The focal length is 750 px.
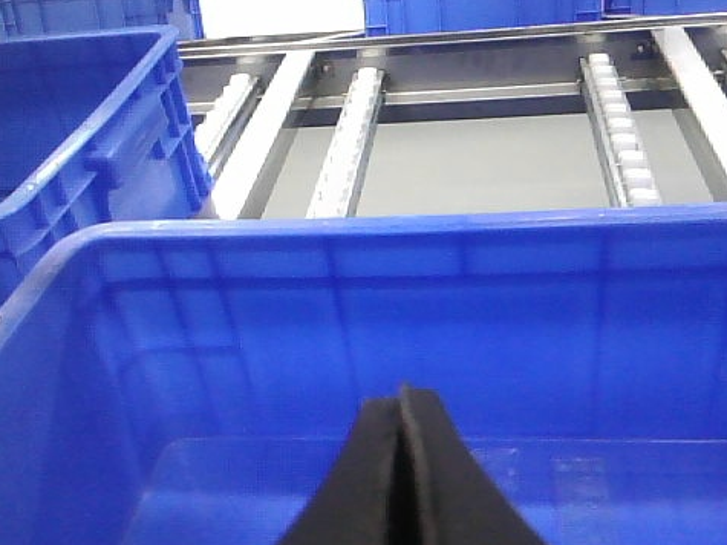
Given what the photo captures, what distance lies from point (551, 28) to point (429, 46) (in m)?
0.166

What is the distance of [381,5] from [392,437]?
1363 mm

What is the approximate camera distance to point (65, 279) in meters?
0.390

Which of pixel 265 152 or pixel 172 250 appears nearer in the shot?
pixel 172 250

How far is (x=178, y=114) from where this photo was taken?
0.672 m

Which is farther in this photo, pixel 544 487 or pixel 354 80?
pixel 354 80

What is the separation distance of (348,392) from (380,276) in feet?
0.303

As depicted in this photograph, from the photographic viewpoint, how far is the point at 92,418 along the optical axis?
413 millimetres

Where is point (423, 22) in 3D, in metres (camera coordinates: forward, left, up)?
(1.367, -0.109, 0.459)

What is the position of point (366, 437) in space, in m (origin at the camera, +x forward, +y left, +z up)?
(0.099, 0.000, -0.021)

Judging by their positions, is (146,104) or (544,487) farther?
(146,104)

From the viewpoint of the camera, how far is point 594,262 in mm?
377

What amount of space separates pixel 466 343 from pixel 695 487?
15.2 centimetres

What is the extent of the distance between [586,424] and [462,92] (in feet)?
2.210

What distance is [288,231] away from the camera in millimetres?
390

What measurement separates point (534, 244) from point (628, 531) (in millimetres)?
167

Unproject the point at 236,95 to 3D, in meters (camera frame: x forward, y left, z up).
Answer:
(0.981, 0.165, 0.230)

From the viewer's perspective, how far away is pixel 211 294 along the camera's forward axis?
0.420m

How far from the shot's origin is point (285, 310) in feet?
1.378

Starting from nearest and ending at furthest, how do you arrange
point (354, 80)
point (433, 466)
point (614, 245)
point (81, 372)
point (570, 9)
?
point (433, 466) → point (614, 245) → point (81, 372) → point (354, 80) → point (570, 9)

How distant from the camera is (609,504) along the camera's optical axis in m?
0.423

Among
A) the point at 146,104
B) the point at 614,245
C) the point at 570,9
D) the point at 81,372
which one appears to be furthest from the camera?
the point at 570,9

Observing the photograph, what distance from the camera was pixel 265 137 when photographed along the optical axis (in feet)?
2.737
